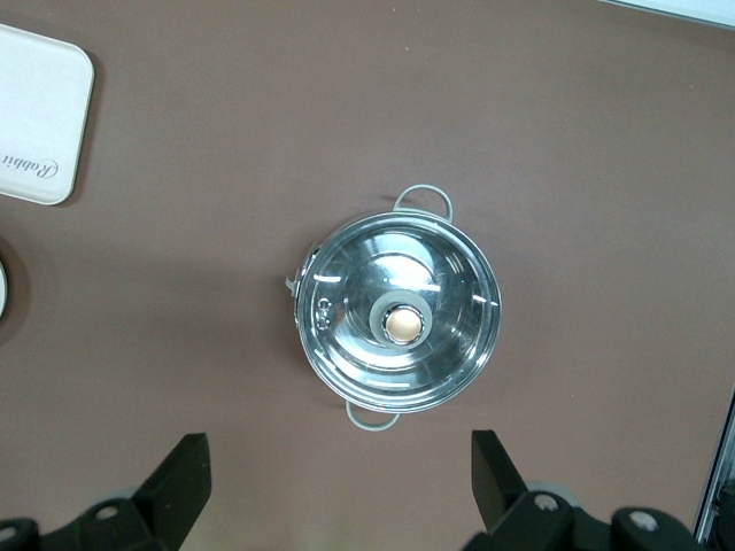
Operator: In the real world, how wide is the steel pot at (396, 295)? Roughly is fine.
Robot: about 0.25 meters
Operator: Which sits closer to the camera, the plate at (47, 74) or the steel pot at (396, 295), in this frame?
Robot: the steel pot
